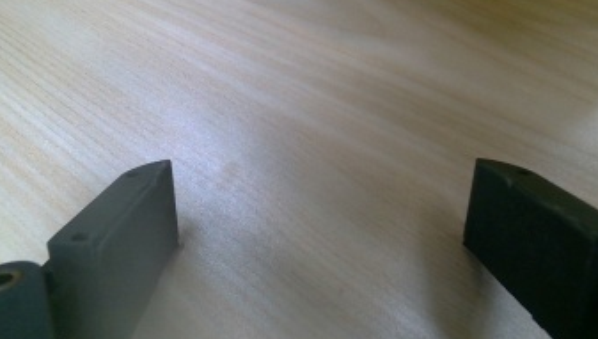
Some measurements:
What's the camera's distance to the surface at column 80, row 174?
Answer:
11 centimeters.
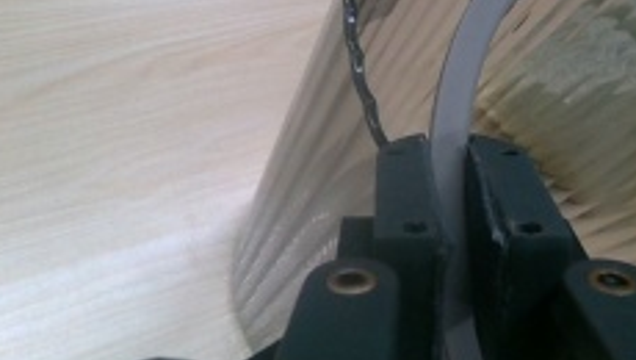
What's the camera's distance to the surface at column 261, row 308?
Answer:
30 centimeters.
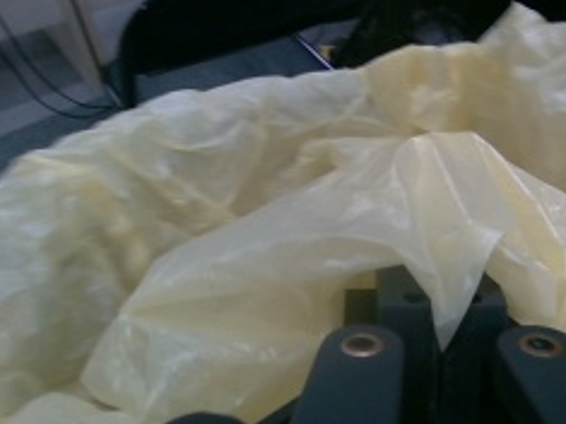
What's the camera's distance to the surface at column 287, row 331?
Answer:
11 centimeters.
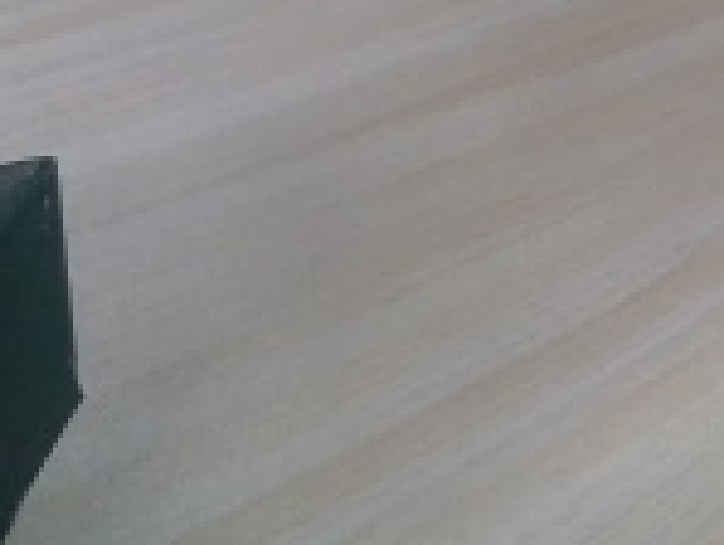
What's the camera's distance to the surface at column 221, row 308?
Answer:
16 centimeters.
